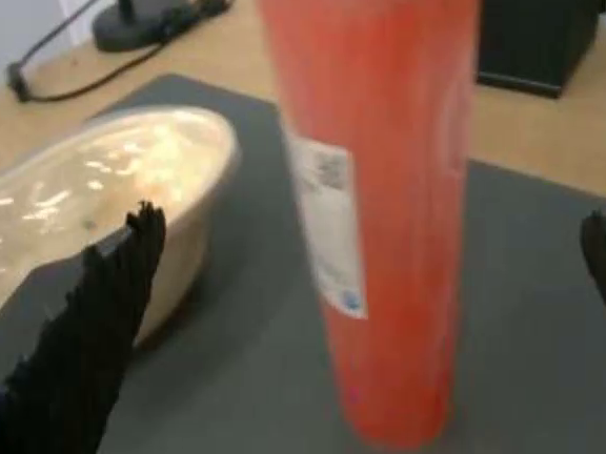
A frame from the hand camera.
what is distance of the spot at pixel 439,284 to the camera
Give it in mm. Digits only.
197
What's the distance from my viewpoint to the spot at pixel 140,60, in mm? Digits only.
678
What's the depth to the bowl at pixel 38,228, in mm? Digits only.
345
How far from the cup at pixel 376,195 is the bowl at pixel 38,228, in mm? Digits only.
263
